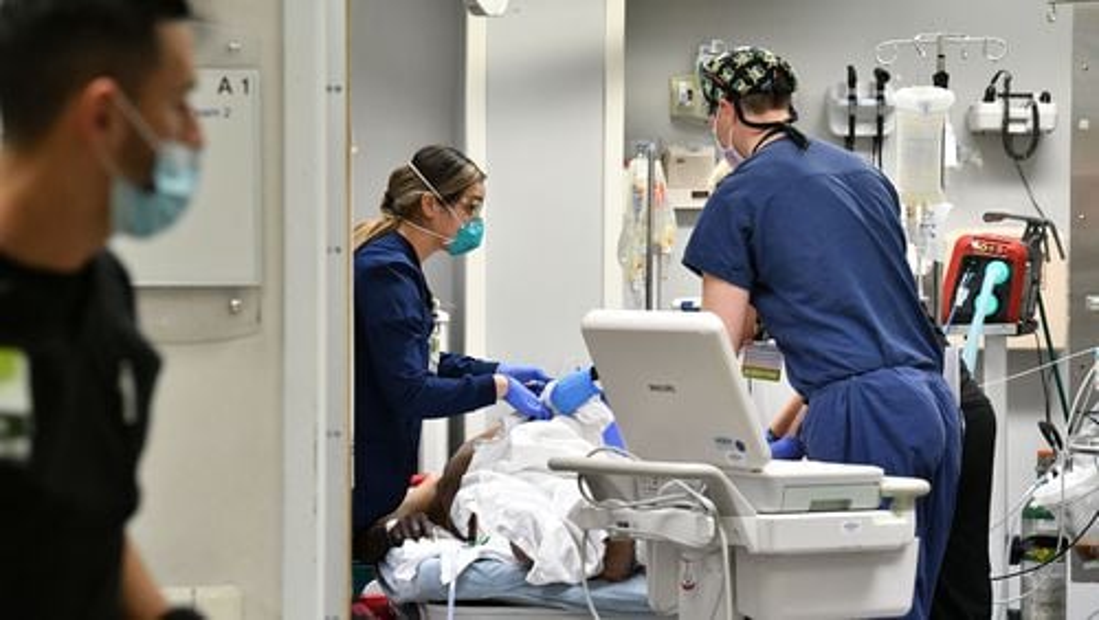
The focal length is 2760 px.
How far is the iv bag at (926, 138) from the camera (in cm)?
846.9
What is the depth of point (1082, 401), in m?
8.970
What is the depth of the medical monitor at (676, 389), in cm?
468.7
